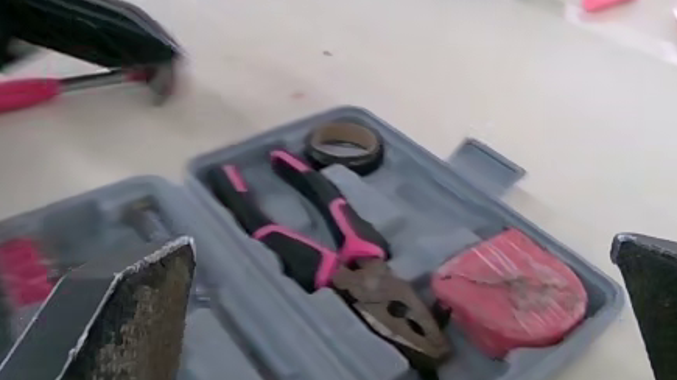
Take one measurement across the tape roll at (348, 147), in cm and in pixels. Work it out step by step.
Actual size ≈ 4.4 cm
Endpoints: (305, 141), (384, 152)
Size in pixels = sqrt((384 - 305)^2 + (152 - 141)^2) = 80 px
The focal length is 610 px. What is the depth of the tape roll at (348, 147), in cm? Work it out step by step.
Distance = focal length * actual size / size in pixels = 610 * 4.4 / 80 = 33.5 cm
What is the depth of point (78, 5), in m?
0.27
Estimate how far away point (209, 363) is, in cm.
22.4
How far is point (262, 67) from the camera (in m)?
0.45
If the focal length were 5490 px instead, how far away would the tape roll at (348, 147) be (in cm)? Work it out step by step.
Distance = focal length * actual size / size in pixels = 5490 * 4.4 / 80 = 302.0 cm
